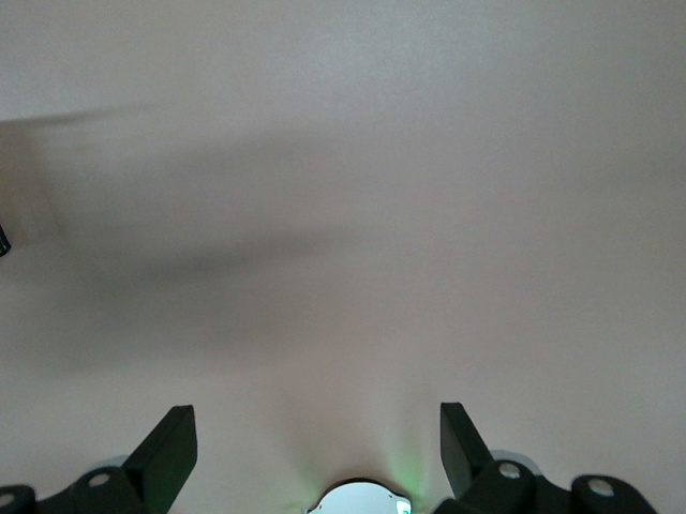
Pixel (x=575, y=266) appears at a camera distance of 59 cm.
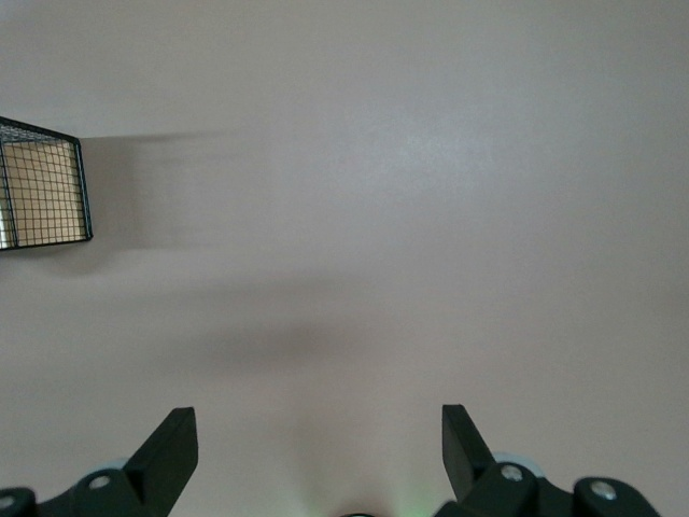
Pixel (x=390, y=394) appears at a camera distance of 67 cm.
